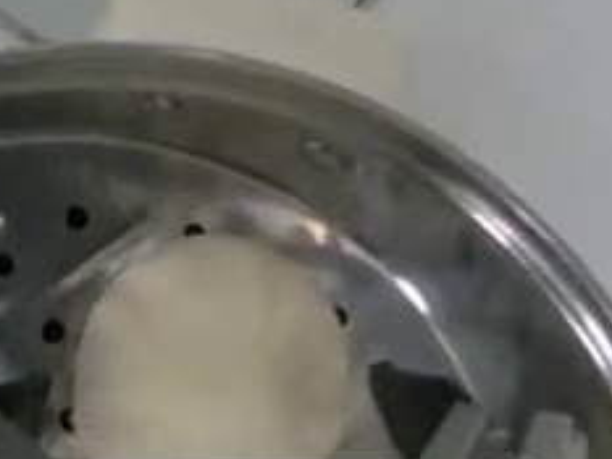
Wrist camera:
Input: how far behind the spot at pixel (51, 292), depth-wise, is the spot at pixel (545, 103)?
Output: Roughly 25.2 centimetres.
Input: whats closer to the camera the spot at pixel (453, 11) or the spot at pixel (98, 1)
Output: The spot at pixel (98, 1).
Input: What's the camera depth reading for the spot at pixel (481, 95)?
Output: Roughly 48.3 centimetres.
